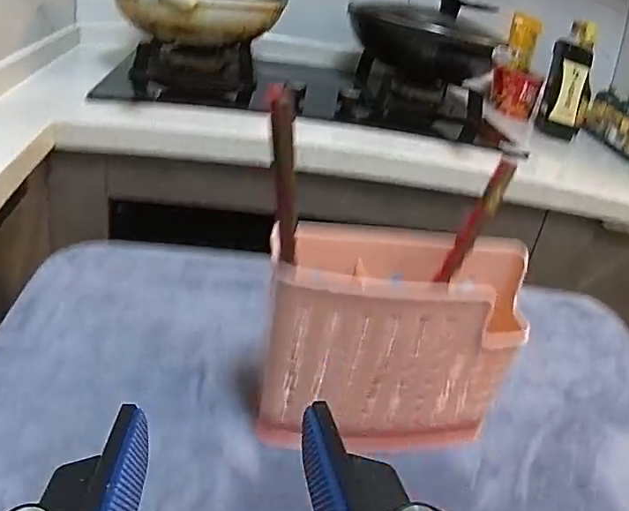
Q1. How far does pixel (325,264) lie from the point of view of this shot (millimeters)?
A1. 371

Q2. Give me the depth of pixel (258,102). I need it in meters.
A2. 0.878

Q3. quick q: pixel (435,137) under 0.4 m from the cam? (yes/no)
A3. no

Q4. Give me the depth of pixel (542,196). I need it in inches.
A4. 33.0

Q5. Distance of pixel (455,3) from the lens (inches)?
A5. 36.1

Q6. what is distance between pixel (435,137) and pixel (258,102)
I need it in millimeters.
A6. 301

